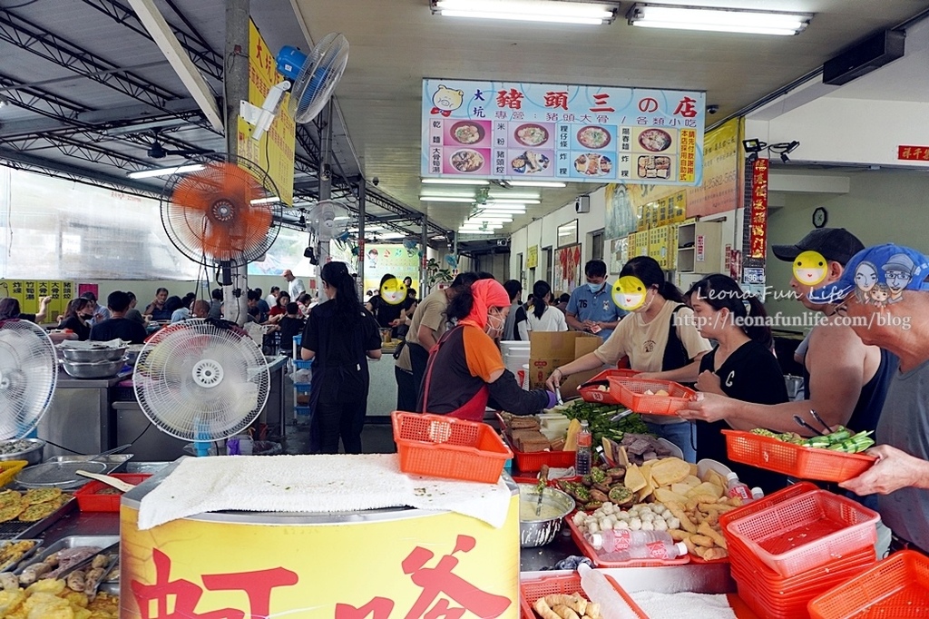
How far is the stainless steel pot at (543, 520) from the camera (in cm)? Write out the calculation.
Edges: (533, 484), (533, 548)
True size ≈ 23.8 cm
Size in pixels = 548 − 484 = 64 px
Focal length ≈ 620 px
Distance from the camera = focal length × true size ÷ size in pixels = 620 × 23.8 ÷ 64 = 230.6 cm
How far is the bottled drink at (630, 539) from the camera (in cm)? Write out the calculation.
Edges: (588, 542), (671, 538)
True size ≈ 28.6 cm
Size in pixels = √((671 − 588)² + (542 − 538)²) = 83 px
Distance from the camera = focal length × true size ÷ size in pixels = 620 × 28.6 ÷ 83 = 213.6 cm
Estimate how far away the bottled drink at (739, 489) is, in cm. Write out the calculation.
Edges: (727, 475), (751, 500)
True size ≈ 13.5 cm
Size in pixels = √((751 − 727)² + (500 − 475)²) = 35 px
Distance from the camera = focal length × true size ÷ size in pixels = 620 × 13.5 ÷ 35 = 239.1 cm
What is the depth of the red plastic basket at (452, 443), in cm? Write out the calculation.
Edges: (394, 442), (513, 455)
True size ≈ 31.7 cm
Size in pixels = √((513 − 394)² + (455 − 442)²) = 120 px
Distance from the camera = focal length × true size ÷ size in pixels = 620 × 31.7 ÷ 120 = 163.8 cm
